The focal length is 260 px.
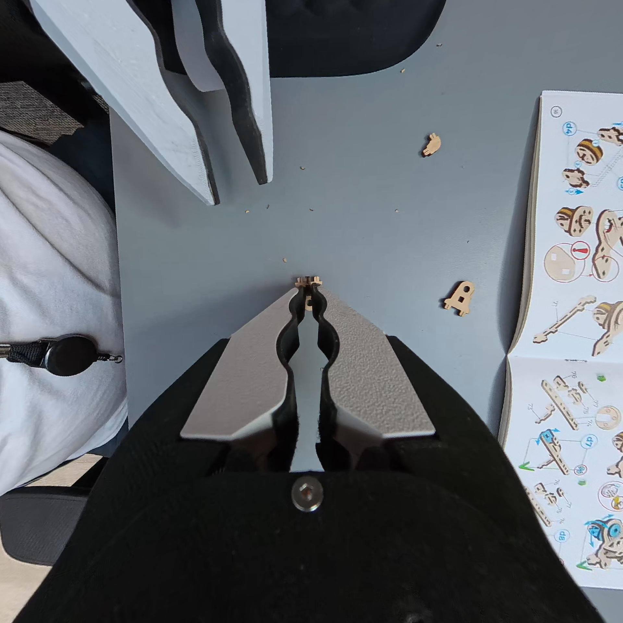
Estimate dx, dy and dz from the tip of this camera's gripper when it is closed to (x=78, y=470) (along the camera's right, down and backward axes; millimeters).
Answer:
(-774, 544, -716)

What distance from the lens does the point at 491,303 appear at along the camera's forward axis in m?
0.160

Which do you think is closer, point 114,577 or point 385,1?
point 114,577

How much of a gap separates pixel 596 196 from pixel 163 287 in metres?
0.258

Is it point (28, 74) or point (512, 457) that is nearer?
point (512, 457)

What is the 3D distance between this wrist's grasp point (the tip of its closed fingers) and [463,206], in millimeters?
104

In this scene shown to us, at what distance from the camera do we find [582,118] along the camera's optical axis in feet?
0.482

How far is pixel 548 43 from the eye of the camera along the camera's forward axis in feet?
0.476

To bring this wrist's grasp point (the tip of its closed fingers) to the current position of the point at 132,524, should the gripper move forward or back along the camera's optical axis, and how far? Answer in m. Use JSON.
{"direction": "back", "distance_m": 0.107}

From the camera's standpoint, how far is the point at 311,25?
13.1 centimetres

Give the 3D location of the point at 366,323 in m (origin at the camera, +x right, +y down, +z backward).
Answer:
(0.022, 0.005, -0.104)

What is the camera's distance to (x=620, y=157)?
14.7 centimetres

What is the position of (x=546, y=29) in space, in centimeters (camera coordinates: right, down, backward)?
(13.0, -15.6, -14.5)

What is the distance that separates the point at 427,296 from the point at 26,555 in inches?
21.39

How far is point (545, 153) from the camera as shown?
0.482 feet

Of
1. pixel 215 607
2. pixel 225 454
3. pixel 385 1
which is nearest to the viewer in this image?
pixel 215 607

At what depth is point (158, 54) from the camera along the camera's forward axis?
81mm

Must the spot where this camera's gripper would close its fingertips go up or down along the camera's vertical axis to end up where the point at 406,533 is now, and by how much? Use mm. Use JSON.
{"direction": "down", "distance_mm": 51}

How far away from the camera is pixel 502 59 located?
14.7cm

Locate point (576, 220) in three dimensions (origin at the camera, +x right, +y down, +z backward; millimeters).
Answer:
(148, -51, -147)

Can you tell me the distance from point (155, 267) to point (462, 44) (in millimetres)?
220

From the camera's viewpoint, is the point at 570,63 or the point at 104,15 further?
the point at 570,63

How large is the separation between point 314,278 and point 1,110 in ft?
4.579

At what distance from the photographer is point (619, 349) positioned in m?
0.155

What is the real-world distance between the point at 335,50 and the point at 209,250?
0.127 meters

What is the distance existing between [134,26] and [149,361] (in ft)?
0.516

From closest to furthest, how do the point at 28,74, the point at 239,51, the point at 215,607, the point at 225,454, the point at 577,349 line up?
1. the point at 215,607
2. the point at 225,454
3. the point at 239,51
4. the point at 577,349
5. the point at 28,74
